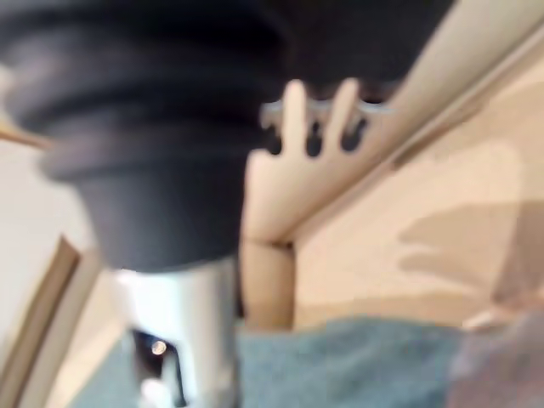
1. How much deeper does the surface at 433,324 sit in the image than the surface at 154,259? No need to be exact.
0.08 m
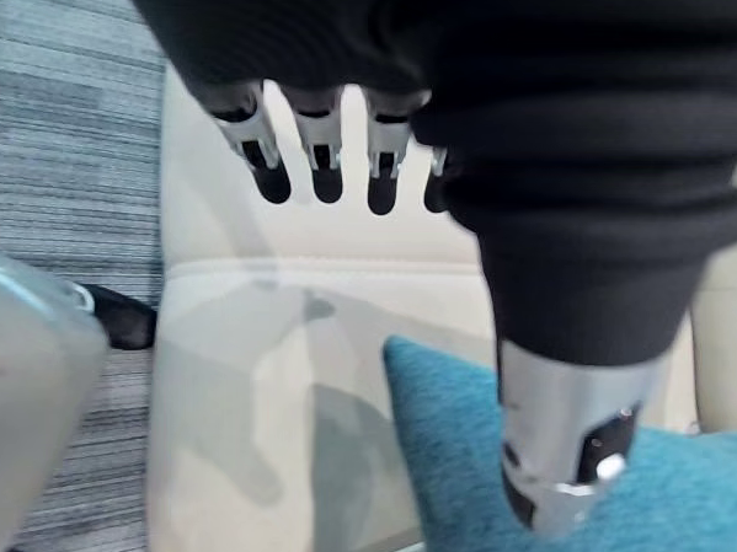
2. How much deeper does the surface at 298,107 sit in the image than the surface at 213,59? No need to be exact.
0.05 m
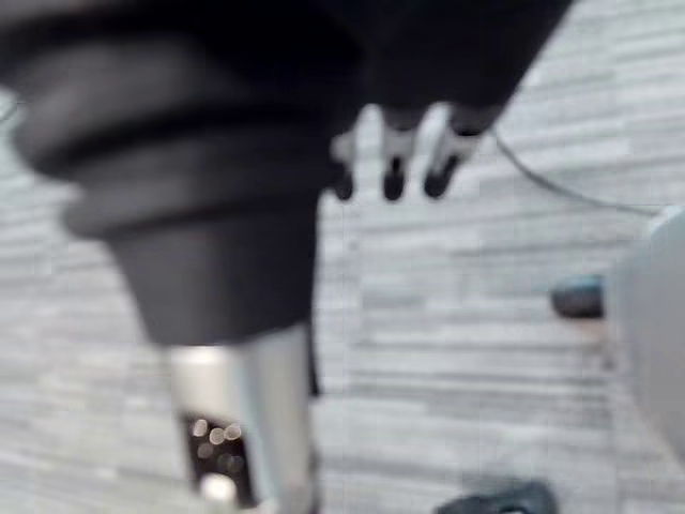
3. How much deeper does the surface at 51,409 sit in the image than the surface at 393,96? No need to be exact.
0.68 m
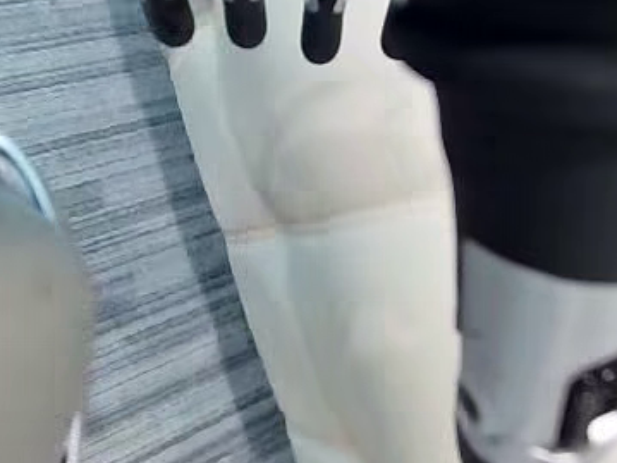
4. How much deeper does the surface at 153,174 sit in the image than the surface at 547,434? No need to be exact.
0.51 m
